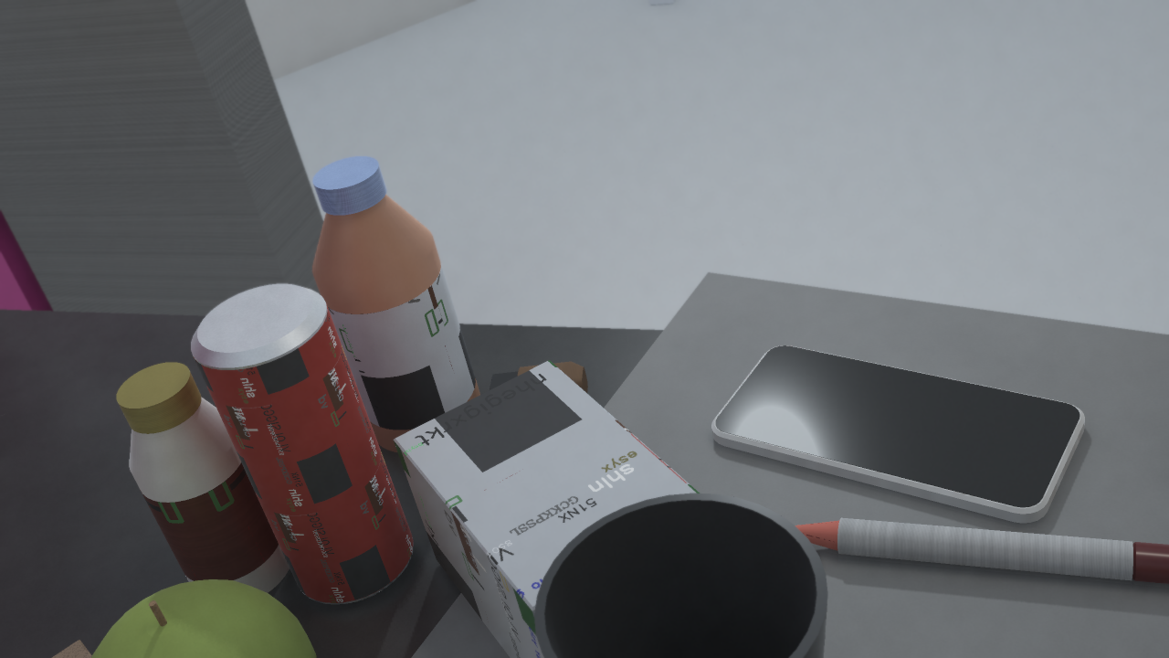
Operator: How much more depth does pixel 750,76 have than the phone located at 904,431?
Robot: Around 241.2 cm.
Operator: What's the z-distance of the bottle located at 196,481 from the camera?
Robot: Around 49.8 cm.
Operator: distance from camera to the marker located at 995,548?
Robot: Around 46.4 cm.
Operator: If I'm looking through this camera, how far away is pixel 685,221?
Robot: Around 244.5 cm.
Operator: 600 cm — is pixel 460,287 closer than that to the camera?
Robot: Yes.
